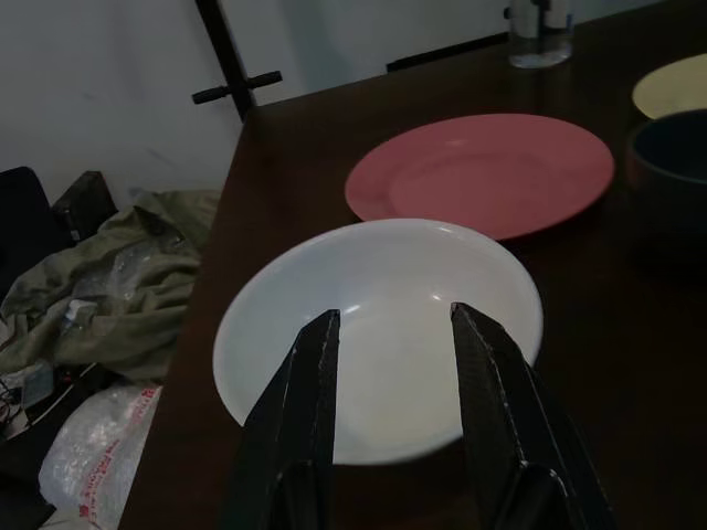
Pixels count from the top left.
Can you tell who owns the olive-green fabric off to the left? No, I can't tell that from the image.
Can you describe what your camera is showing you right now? I'm looking down at a dark wooden table in a dimly lit room, with a white bowl between my two black gripper fingers. Behind it are a pinkish-red plate, a dark bowl, part of a yellow plate and a clear container. To the left, off the table, there's a heap of olive-green fabric and some clear plastic packaging with red print.
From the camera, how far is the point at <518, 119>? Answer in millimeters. 433 millimeters
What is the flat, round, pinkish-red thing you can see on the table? A plate.
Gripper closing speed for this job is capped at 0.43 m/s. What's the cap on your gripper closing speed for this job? 0.43 m/s.
